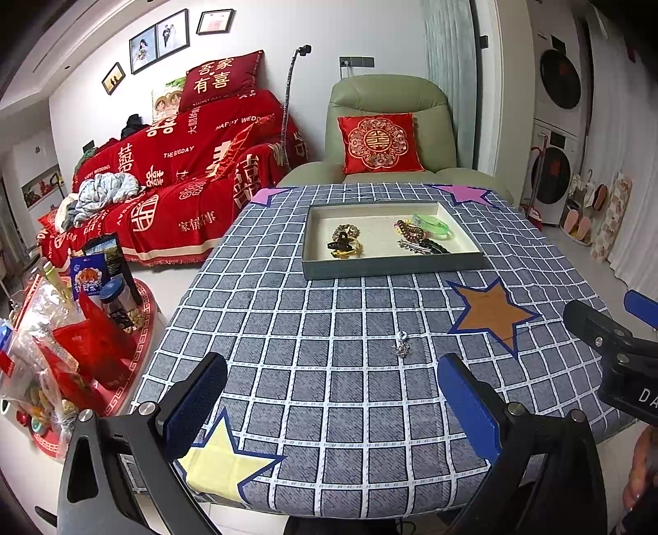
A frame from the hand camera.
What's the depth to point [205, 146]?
Approximately 145.3 cm.
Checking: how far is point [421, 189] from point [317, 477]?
Approximately 71.2 cm.
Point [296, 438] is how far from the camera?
Approximately 20.5 cm.
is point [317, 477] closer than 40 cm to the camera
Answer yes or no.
Yes.
